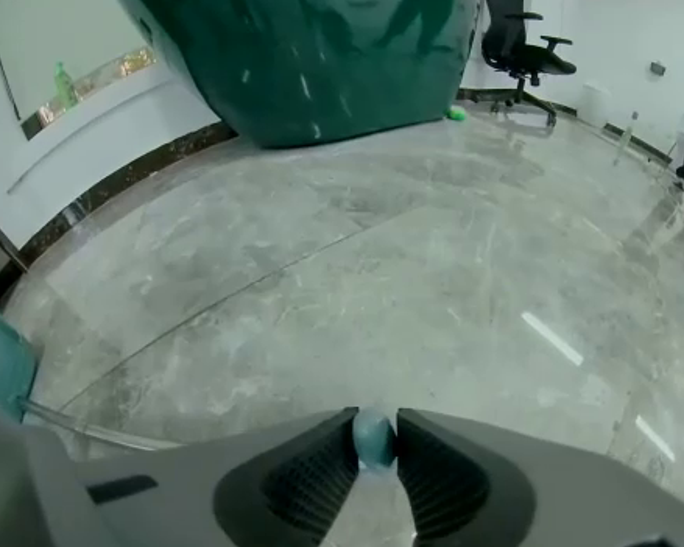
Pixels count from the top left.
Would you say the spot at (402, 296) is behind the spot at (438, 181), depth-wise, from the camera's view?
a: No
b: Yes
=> a
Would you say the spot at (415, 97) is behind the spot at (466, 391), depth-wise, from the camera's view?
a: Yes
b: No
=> a
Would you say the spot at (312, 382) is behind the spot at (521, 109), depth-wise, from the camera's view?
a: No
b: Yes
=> a
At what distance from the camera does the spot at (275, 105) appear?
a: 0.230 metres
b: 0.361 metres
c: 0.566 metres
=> c
